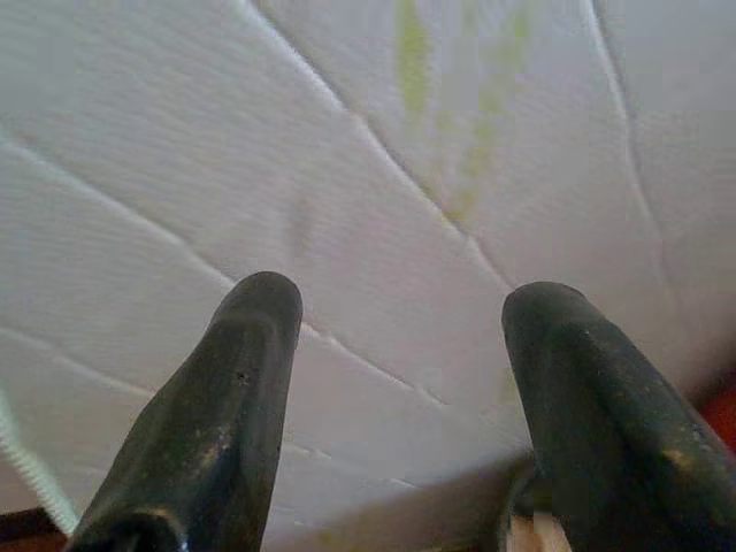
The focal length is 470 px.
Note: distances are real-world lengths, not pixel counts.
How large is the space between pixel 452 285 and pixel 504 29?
155 mm

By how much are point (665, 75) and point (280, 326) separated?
0.242m

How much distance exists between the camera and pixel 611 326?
74mm

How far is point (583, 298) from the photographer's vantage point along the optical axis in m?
0.087

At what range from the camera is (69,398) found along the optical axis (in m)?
0.293

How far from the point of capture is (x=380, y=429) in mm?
423

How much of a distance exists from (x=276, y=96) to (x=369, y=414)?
28.6 centimetres

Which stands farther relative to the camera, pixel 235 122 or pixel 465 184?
pixel 465 184

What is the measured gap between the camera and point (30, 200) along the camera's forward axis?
0.203m

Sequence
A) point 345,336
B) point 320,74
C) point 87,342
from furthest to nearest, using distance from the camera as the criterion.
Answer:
point 345,336, point 87,342, point 320,74

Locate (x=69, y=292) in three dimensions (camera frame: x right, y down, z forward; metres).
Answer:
(-0.158, 0.007, 0.241)

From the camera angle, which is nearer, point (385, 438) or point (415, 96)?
point (415, 96)

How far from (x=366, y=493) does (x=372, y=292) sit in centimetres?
32.8

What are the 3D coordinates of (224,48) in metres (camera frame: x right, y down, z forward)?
(-0.056, -0.089, 0.176)

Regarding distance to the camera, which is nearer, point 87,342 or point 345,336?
point 87,342

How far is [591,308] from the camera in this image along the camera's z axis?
8.1 cm

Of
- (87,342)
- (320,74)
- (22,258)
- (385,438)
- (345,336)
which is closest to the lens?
(320,74)

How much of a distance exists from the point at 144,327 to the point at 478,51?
0.757ft

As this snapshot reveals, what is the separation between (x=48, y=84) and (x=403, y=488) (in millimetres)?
501

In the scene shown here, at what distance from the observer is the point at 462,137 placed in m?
0.226

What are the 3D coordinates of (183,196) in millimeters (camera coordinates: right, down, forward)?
(-88, -39, 216)

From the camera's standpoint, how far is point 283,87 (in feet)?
0.628

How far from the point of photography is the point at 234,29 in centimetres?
17.2
